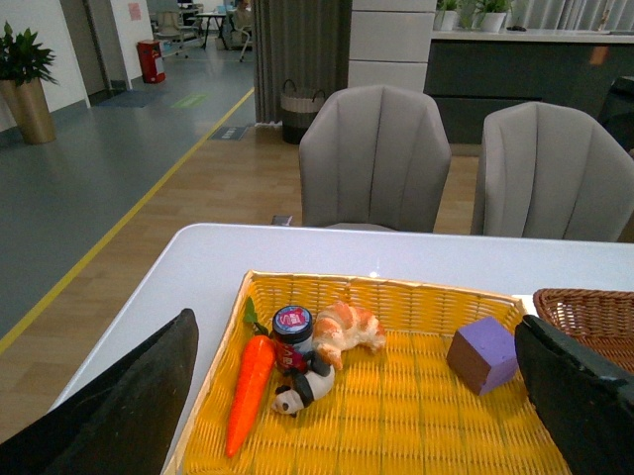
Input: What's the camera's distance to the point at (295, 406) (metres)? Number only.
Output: 0.423
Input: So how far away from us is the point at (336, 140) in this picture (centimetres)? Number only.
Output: 103.5
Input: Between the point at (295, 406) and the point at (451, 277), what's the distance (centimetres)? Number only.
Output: 38.1
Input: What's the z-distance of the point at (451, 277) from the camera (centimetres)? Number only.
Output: 68.2
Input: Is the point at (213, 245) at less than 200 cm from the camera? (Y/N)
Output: Y
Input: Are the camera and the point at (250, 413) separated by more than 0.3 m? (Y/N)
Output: Y
